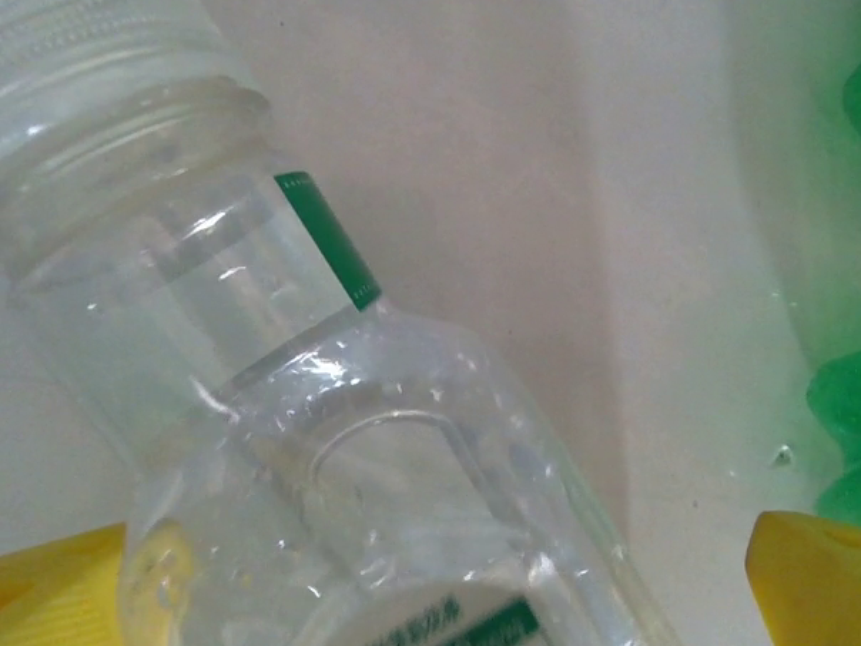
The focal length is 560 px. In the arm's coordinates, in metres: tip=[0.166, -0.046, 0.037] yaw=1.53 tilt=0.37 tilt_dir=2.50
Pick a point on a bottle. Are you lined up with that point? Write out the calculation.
Bottle: pixel (362, 506)
Spot straight below the gripper: (457, 523)
Offset right in the picture ≈ -0.017 m
Offset up in the picture ≈ 0.004 m
Picture right, in the arm's axes = (cos(yaw), sin(yaw)) = (cos(1.53), sin(1.53)) = (0.041, 0.999)
Picture up, in the arm's axes = (-sin(yaw), cos(yaw)) = (-0.999, 0.041)
Move = offset right × picture right + offset up × picture up = -0.017 × (0.041, 0.999) + 0.004 × (-0.999, 0.041) = (-0.005, -0.017) m
New position = tip + move = (0.166, -0.046) + (-0.005, -0.017) = (0.161, -0.063) m
Length of the move = √((-0.005)² + (-0.017)²) = 0.018 m
Lined up (within 0.02 m)? 0.018 < 0.02, so yes
